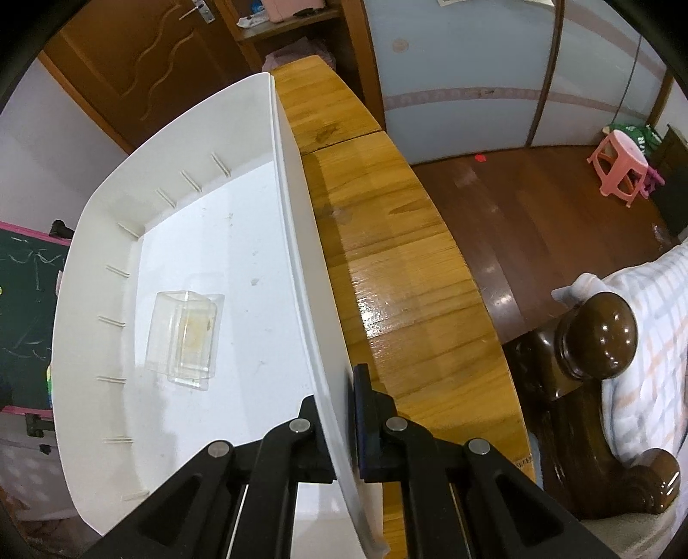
<question>Could you work out the distance between pixel (174, 238) and pixel (532, 170) (inches)? Tell me briefly.</question>
<answer>It's about 52.3 in.</answer>
<question>From this vantage point, how far off is pixel (532, 170) (inches)? Tell me briefly.</question>
<answer>Roughly 34.8 in.</answer>
<question>Range to pixel (157, 259) (inches)? Tell me briefly.</question>
<answer>The depth is 8.6 in.</answer>
<question>For this image, determine the depth of pixel (174, 238). In inches, please. Tell me briefly.</question>
<answer>It's about 8.6 in away.</answer>
<question>Is the distance from the camera to pixel (158, 169) smaller than the distance from the camera to pixel (342, 385)? (Y/N)</question>
<answer>N.</answer>
<question>Find the distance between pixel (221, 210) and the camera. In inches, please. Tell me briefly.</question>
<answer>Maybe 8.4 in.</answer>
